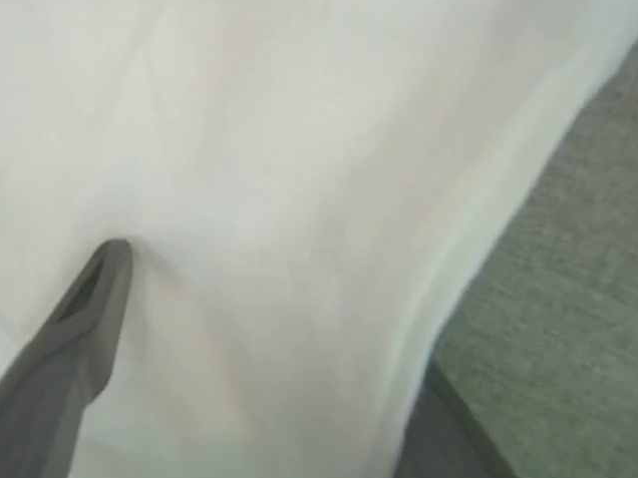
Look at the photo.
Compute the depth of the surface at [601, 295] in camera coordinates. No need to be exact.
9 centimetres, roughly.

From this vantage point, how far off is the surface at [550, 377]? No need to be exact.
Around 9 centimetres.

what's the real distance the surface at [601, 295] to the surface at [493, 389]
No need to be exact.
They're about 2 centimetres apart.

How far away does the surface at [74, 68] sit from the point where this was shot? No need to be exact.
It's about 11 centimetres away.

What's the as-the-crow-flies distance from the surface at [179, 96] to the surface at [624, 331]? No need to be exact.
Around 9 centimetres.

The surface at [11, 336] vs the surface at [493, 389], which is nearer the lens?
The surface at [493, 389], I think.

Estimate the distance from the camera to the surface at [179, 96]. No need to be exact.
10 centimetres.

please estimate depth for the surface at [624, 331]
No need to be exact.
Approximately 9 centimetres.

